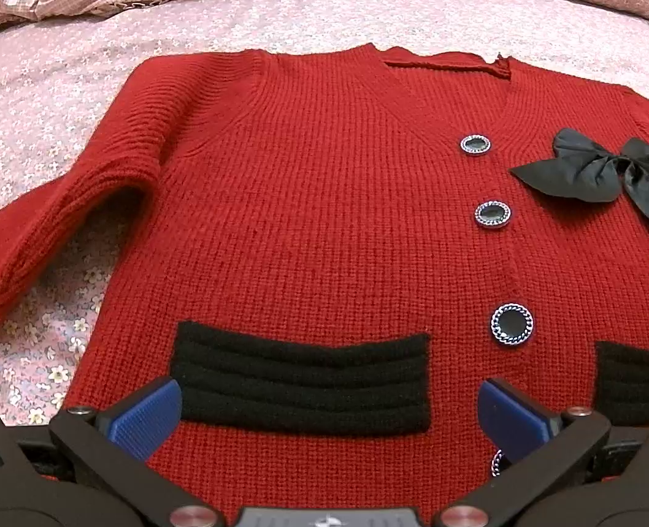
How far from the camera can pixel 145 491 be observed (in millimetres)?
64

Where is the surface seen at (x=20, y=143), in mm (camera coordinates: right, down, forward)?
(-273, -109, 336)

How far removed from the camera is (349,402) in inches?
7.44

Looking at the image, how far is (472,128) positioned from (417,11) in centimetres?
28.9

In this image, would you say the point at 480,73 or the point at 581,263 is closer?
the point at 581,263

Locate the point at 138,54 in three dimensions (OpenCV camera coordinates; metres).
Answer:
(-0.209, -0.236, 0.448)

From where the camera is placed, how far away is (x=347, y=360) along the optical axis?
199mm

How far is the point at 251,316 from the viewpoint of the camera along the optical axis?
214 mm

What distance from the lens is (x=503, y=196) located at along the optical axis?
0.871 ft

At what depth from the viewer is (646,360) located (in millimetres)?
192

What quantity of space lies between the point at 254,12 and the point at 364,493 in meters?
0.550

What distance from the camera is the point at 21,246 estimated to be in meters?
0.193

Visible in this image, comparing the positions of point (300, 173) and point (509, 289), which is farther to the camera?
point (300, 173)

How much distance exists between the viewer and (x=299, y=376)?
196 mm

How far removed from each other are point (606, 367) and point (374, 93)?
262 millimetres

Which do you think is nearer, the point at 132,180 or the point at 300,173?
the point at 132,180

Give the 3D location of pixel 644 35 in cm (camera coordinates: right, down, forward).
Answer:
(51.9, -37.8, 54.2)

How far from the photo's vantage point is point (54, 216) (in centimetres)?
19.7

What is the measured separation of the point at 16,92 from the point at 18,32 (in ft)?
1.066

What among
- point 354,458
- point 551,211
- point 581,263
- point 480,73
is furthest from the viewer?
point 480,73

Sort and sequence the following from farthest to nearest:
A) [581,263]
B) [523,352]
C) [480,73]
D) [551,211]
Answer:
[480,73] → [551,211] → [581,263] → [523,352]

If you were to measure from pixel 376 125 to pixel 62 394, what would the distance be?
0.860 ft

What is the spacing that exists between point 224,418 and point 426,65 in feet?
1.139
